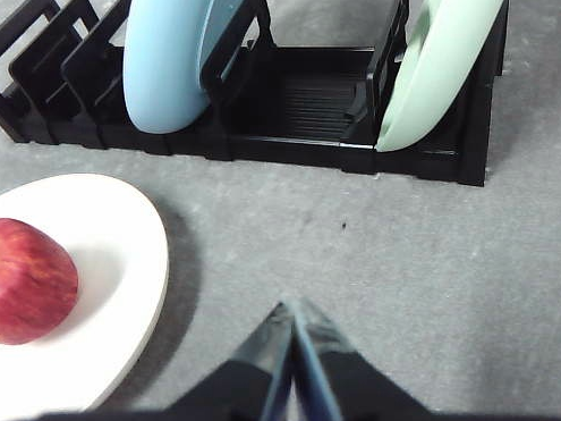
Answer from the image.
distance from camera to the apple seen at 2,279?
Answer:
Approximately 10.8 inches
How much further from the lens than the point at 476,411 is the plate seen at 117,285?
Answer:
Approximately 3.8 inches
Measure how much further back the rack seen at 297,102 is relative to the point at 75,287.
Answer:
Approximately 3.6 inches
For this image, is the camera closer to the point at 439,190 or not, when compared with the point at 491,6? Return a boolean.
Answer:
False
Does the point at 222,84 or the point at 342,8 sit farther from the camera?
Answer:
The point at 342,8
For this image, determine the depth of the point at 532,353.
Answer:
Approximately 9.8 inches
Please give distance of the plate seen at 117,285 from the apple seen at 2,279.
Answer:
Approximately 2.9 inches
